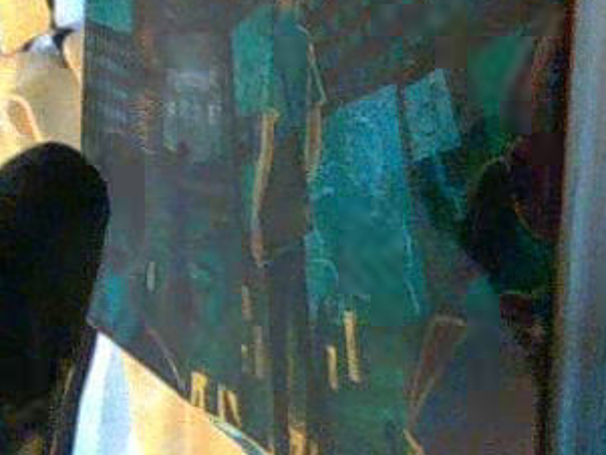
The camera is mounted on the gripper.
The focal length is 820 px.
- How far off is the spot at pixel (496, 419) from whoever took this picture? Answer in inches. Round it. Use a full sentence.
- Looking through the camera, the spot at pixel (496, 419) is about 3 in away.
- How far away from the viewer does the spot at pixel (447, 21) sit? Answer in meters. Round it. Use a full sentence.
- The depth of the spot at pixel (447, 21) is 0.08 m.
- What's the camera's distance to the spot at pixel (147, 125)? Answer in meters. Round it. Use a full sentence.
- From where the picture was taken, the spot at pixel (147, 125) is about 0.17 m away.
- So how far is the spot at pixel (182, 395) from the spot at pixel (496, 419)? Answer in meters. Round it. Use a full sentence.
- The estimated distance from the spot at pixel (496, 419) to the spot at pixel (182, 395) is 0.10 m.
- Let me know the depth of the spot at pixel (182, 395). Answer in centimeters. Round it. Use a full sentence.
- The z-distance from the camera to the spot at pixel (182, 395) is 17 cm.
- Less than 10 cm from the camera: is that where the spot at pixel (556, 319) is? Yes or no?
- Yes
